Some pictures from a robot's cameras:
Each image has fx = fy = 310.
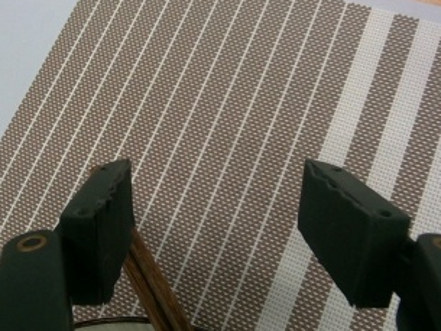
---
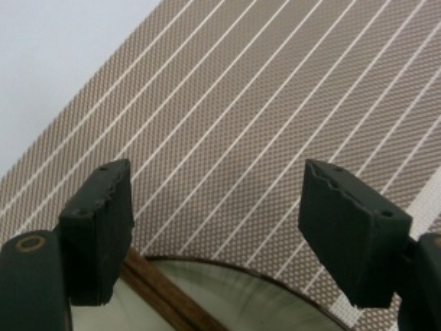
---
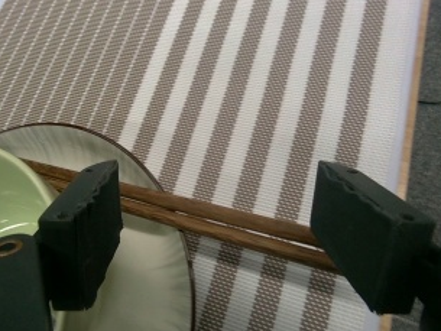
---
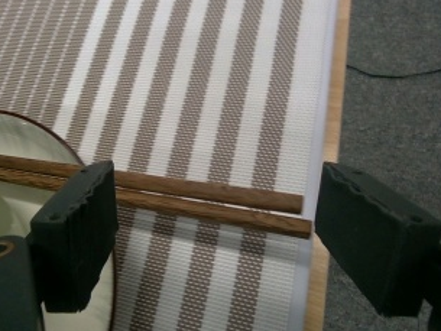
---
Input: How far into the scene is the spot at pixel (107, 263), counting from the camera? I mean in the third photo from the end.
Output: Somewhere near 7.3 cm.
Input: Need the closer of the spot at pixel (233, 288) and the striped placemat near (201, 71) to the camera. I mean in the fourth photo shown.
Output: Pretty sure it's the spot at pixel (233, 288).
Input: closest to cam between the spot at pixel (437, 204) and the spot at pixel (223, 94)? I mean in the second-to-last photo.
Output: Should be the spot at pixel (223, 94).
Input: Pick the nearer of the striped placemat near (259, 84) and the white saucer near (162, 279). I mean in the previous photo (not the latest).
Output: Going with the white saucer.
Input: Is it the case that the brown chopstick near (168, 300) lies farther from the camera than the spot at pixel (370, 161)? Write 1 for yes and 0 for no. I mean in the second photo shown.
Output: 0
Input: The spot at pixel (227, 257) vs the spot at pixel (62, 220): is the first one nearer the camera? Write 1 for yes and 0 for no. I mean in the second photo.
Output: 0
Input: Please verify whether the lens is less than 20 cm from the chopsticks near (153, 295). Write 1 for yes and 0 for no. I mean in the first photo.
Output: 1
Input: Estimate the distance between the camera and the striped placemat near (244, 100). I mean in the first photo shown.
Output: About 15.6 cm from the camera.
